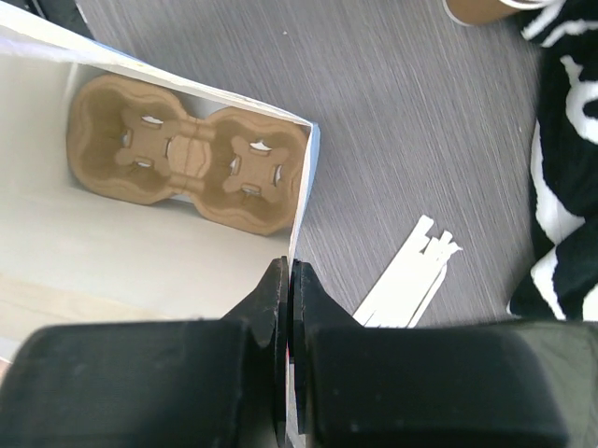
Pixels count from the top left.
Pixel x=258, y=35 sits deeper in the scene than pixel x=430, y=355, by 32 cm.
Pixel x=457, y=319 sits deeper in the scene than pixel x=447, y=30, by 7 cm.
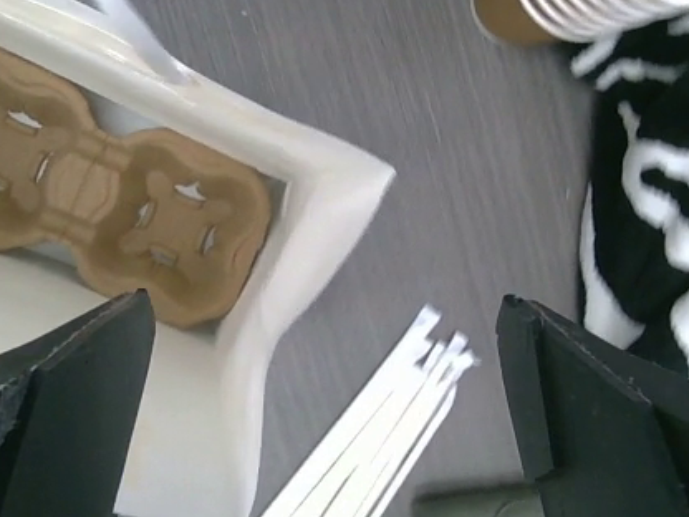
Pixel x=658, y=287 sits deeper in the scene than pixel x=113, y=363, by 29 cm.
